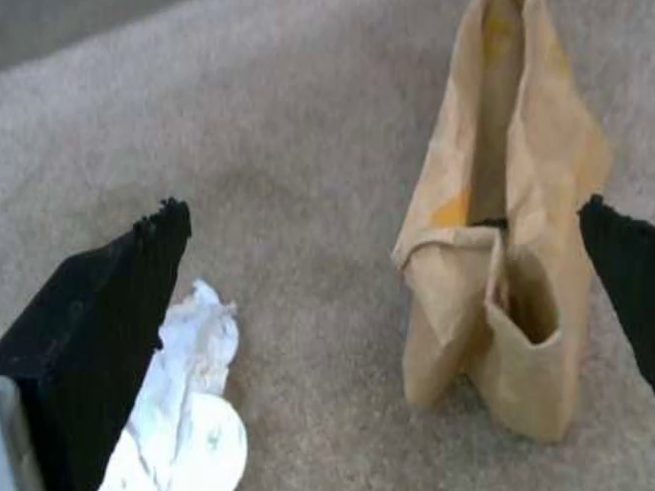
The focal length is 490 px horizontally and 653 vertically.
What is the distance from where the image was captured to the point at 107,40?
0.418 meters

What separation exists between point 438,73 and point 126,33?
27.4 centimetres

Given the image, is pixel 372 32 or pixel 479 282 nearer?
pixel 479 282

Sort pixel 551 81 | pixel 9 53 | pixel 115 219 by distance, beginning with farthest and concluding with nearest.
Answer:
pixel 9 53
pixel 115 219
pixel 551 81

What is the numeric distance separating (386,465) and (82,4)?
1.455 feet

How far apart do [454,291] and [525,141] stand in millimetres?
62

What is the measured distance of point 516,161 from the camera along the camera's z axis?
190 millimetres

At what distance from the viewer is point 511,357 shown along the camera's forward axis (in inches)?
6.61

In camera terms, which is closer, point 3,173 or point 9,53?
point 3,173

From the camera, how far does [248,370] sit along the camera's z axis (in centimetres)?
24.2

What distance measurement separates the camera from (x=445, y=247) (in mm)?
172

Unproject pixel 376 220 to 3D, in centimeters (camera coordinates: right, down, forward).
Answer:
(2.7, -1.0, 25.7)

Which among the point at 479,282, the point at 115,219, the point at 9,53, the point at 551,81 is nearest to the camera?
the point at 479,282

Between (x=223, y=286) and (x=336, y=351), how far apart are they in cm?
7.5

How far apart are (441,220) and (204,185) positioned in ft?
0.580

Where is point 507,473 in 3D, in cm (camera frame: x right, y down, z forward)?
(7.0, 6.6, 18.6)

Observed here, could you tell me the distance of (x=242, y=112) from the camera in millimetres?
328

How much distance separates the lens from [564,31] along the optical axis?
287 millimetres

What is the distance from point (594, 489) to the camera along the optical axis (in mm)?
174

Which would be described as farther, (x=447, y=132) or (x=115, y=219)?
(x=115, y=219)

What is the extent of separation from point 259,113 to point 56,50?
0.238 meters

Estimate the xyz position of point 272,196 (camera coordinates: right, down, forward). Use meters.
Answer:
(-0.032, -0.022, 0.288)

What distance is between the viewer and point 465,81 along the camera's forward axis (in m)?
0.201
